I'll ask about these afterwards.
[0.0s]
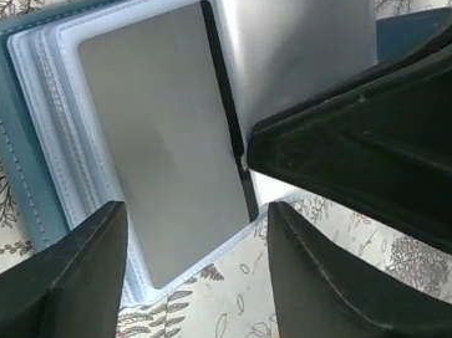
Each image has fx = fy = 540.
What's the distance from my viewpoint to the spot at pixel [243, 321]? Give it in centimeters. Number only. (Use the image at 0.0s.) 23.7
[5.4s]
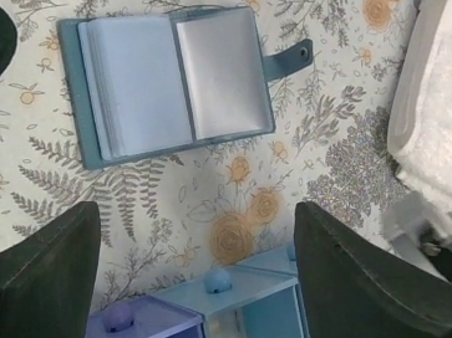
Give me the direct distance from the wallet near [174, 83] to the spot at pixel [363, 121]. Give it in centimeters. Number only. 21.4
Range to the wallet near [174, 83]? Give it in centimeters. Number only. 38.4
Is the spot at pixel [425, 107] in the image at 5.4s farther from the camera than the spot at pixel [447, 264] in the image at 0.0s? Yes.
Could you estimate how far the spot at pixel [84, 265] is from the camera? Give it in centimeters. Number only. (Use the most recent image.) 12.8
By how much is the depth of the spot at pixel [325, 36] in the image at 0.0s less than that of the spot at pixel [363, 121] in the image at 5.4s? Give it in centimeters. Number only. 30.8
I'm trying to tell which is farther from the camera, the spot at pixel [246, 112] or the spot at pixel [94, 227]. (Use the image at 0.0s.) spot at pixel [246, 112]
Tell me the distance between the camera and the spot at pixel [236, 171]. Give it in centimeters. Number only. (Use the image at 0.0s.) 19.8
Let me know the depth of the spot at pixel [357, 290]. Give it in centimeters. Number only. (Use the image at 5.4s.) 9.3
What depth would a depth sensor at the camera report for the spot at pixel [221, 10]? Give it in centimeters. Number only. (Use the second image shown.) 40.8
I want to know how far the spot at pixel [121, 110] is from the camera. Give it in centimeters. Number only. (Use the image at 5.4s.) 35.8
